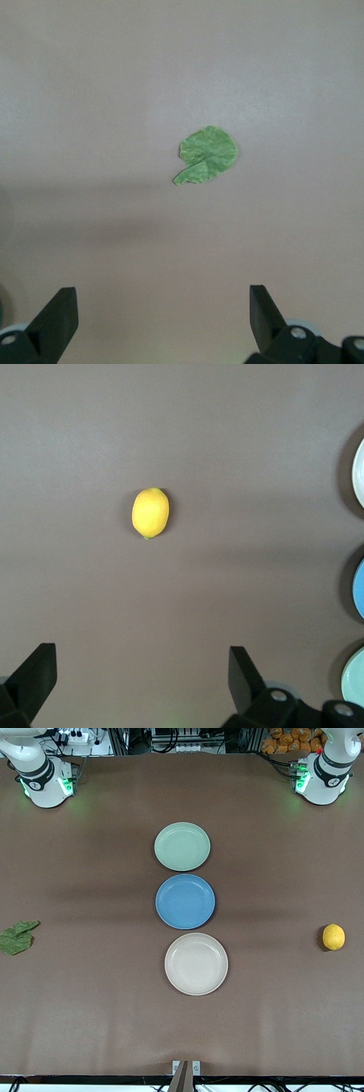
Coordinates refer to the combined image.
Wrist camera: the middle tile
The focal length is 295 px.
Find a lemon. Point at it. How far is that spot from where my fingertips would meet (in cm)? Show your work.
Where the fingertips would meet: pixel (143, 660), depth ≈ 16.4 cm
Lemon: pixel (149, 512), depth ≈ 48.6 cm
Ahead = object depth − fingertip depth = 48.6 − 16.4 = 32.2 cm
Right of the fingertips ≈ -0.9 cm
Down from the fingertips ≈ -12.2 cm
Total distance = √(ahead² + right² + down²) = √(32.2² + (-0.9)² + (-12.2)²) = 34.4 cm
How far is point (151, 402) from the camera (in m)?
0.50
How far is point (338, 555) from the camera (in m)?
0.55
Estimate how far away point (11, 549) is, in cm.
56.9
